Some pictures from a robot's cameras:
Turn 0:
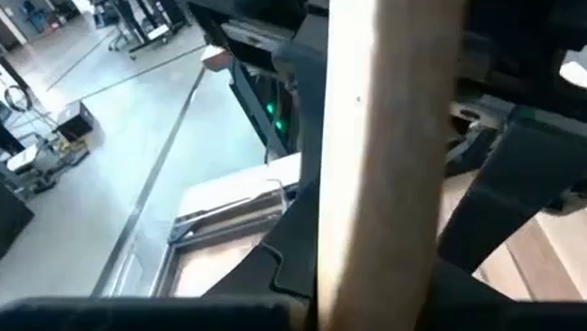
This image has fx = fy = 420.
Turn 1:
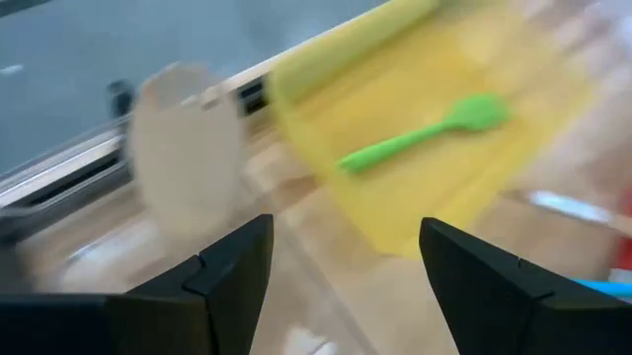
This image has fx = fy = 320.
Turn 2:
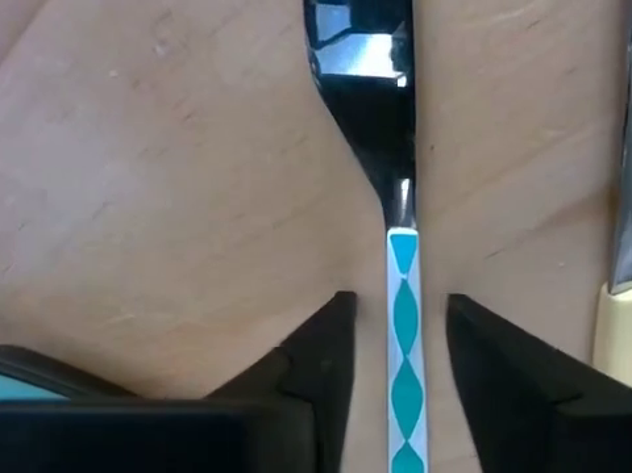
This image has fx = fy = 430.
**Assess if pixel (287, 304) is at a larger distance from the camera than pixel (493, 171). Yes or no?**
Yes

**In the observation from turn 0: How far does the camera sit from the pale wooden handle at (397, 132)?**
About 5 cm

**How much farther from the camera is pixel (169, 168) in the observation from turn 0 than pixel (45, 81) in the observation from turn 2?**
297 cm

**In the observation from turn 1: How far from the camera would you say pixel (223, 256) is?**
About 8 cm

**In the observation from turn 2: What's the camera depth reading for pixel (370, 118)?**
About 8 cm

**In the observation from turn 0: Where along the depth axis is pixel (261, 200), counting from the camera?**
About 74 cm

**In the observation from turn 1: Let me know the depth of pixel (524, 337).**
About 6 cm

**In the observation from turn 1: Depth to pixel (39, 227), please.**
About 24 cm

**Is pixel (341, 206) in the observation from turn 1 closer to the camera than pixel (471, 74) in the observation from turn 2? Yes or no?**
No

